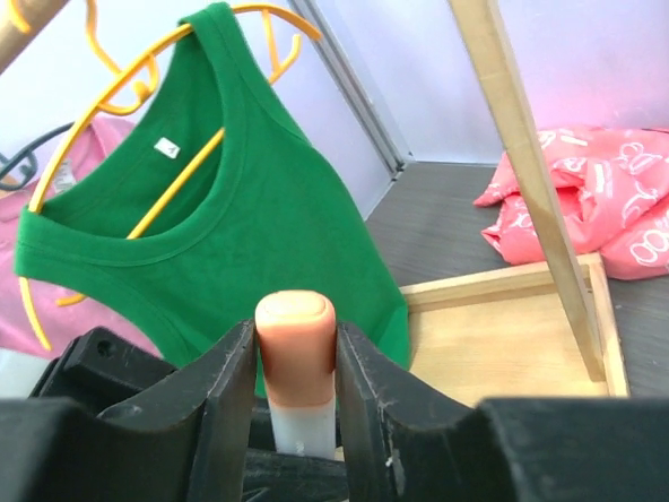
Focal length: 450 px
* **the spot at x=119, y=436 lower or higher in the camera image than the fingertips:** lower
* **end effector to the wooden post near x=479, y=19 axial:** 16.8 centimetres
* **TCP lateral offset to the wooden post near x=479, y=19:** 9.5 centimetres right
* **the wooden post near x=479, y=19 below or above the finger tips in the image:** above
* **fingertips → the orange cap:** 2.4 centimetres
